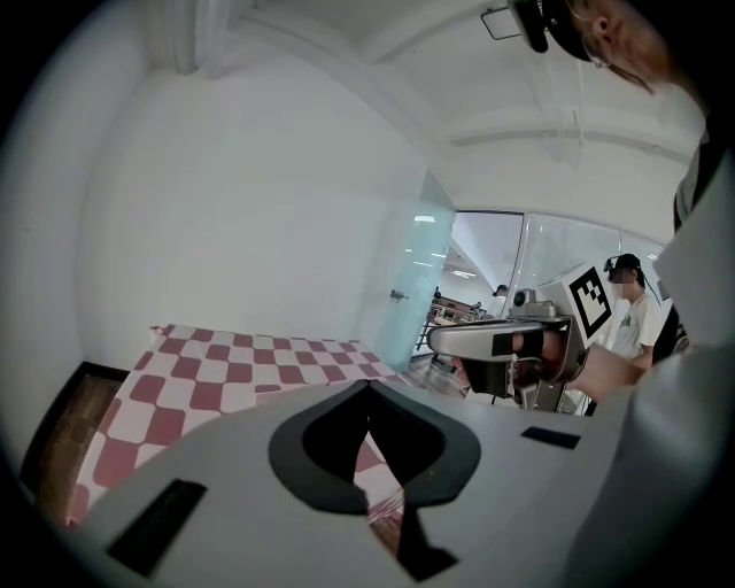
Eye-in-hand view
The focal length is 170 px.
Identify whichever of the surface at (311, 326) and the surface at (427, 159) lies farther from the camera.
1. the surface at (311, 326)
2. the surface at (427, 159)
2
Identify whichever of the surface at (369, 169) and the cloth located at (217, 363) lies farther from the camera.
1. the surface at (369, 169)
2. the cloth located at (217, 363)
1
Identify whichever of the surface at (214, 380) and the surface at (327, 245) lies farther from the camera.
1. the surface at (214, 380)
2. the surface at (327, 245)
2
